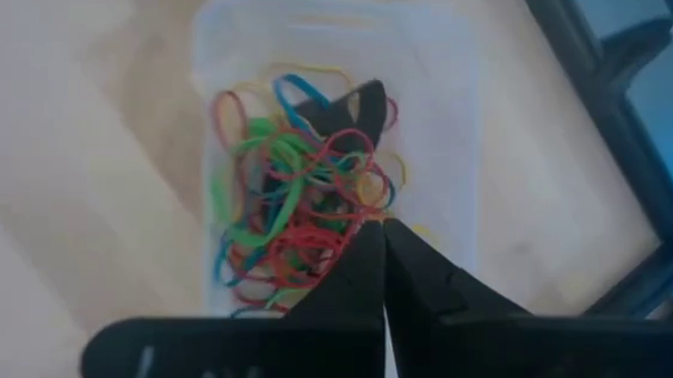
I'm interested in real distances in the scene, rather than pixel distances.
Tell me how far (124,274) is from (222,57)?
0.150 metres

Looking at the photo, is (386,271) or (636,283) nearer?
(386,271)

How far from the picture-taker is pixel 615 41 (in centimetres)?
29.7

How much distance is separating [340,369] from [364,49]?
258 mm

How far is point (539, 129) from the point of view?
29.9 cm

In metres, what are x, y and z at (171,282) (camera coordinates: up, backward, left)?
(-0.059, -0.247, 0.105)

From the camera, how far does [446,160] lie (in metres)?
0.283

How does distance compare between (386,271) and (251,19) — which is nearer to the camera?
(386,271)

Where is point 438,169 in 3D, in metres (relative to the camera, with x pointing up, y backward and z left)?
(0.014, -0.282, -0.074)

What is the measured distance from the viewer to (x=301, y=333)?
3.5 centimetres

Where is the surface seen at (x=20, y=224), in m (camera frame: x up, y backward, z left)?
(-0.021, -0.228, 0.187)

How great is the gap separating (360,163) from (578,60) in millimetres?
196

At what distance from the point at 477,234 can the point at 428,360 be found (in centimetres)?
24.5

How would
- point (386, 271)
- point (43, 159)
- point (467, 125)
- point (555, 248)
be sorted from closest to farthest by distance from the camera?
point (386, 271) → point (43, 159) → point (467, 125) → point (555, 248)

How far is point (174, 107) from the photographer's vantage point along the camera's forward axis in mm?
243

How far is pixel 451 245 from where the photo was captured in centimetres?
28.6

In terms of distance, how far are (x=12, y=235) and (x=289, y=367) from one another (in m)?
0.268

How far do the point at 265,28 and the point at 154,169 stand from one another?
116 millimetres

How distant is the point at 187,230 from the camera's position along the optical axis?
248 mm

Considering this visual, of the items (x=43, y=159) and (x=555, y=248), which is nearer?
(x=43, y=159)

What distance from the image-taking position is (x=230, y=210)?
0.251 m

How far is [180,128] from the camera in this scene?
0.244 metres

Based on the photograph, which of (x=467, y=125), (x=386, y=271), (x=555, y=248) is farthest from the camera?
(x=555, y=248)
